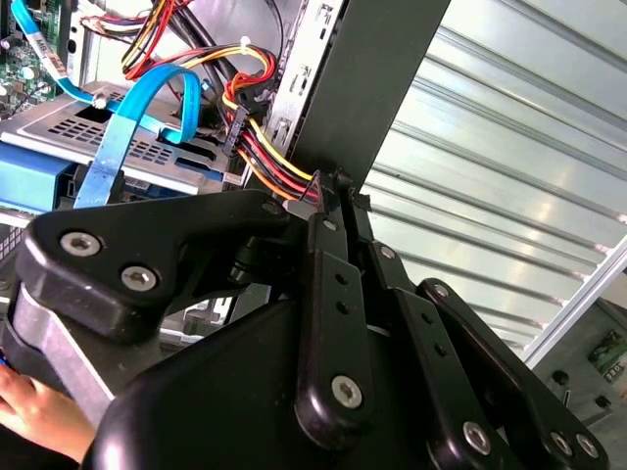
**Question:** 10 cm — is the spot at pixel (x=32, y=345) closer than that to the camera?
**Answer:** Yes.

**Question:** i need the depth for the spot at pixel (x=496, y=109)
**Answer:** 34.7 cm.

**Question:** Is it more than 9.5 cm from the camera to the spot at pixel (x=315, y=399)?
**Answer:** No.

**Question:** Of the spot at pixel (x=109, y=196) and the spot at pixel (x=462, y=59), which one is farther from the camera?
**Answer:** The spot at pixel (x=462, y=59).

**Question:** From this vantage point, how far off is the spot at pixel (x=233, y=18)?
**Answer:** 28.1 cm.

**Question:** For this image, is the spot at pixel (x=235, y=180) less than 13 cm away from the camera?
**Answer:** No.

